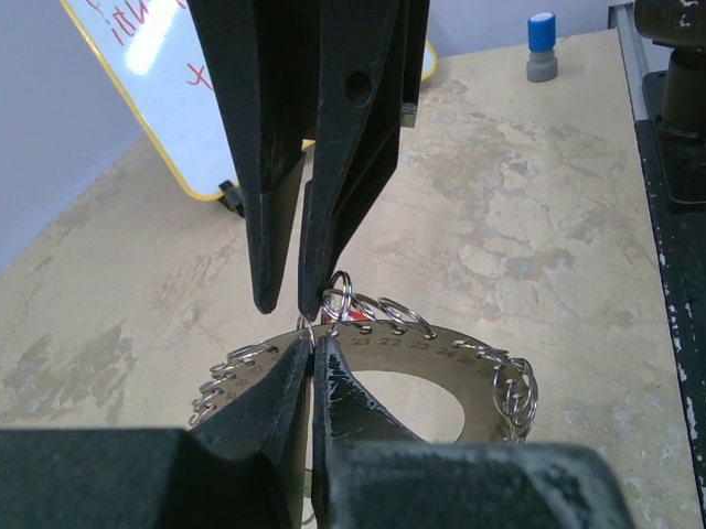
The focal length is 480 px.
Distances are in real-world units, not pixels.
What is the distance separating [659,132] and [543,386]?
9.98 inches

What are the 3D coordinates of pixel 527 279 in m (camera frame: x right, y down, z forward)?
(0.124, 0.011, 0.340)

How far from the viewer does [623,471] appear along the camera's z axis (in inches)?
9.30

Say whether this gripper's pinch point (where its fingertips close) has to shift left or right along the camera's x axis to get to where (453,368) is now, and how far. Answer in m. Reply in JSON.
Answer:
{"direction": "right", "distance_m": 0.049}

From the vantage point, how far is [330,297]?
6.58 inches

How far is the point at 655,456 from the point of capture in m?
0.237

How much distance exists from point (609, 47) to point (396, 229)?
1.162ft

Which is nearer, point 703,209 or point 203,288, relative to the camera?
point 703,209

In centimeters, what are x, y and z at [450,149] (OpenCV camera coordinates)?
(9.9, -11.7, 48.8)

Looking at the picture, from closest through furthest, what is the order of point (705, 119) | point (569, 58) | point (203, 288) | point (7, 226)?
point (705, 119)
point (203, 288)
point (569, 58)
point (7, 226)

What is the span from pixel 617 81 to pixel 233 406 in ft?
1.781

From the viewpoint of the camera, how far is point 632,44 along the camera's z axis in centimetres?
52.3

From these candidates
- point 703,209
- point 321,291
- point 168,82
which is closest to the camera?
point 321,291

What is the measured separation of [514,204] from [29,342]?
1.555ft

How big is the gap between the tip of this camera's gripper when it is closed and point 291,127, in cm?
7.4

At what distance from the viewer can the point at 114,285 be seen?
48.3cm

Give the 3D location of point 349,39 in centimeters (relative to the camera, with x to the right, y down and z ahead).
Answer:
(-0.1, -6.1, 12.8)

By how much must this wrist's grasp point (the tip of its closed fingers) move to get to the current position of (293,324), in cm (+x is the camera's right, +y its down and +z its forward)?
(-3.5, 2.1, 22.3)

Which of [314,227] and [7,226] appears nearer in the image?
[314,227]

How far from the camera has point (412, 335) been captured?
0.163m

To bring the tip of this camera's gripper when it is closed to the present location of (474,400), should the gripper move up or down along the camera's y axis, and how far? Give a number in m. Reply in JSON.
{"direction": "down", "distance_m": 0.027}

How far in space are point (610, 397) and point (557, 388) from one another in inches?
1.07

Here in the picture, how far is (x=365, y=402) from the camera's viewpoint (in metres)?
0.091

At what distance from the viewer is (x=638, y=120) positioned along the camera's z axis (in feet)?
1.412

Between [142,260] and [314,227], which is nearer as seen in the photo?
[314,227]

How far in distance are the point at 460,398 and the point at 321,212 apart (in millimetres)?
94

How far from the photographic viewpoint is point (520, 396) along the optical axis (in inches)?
7.11
